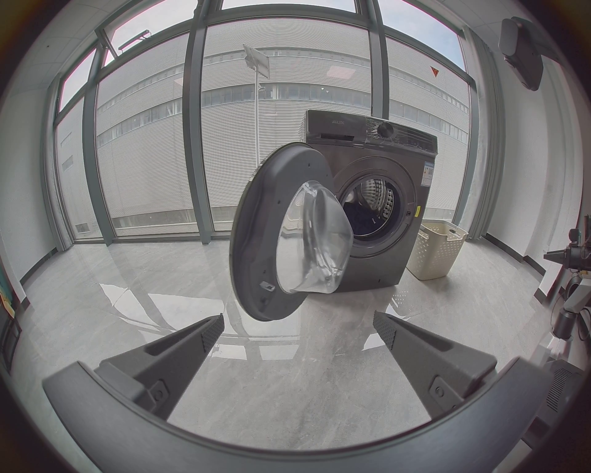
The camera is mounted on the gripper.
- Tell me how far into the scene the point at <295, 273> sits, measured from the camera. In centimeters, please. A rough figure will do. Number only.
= 31
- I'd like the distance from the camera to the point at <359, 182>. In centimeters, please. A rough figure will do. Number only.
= 57
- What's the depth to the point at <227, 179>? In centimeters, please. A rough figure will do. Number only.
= 124
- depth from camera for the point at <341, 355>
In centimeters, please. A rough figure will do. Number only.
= 52
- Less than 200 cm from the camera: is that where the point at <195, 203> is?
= yes
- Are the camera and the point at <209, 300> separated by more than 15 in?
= yes
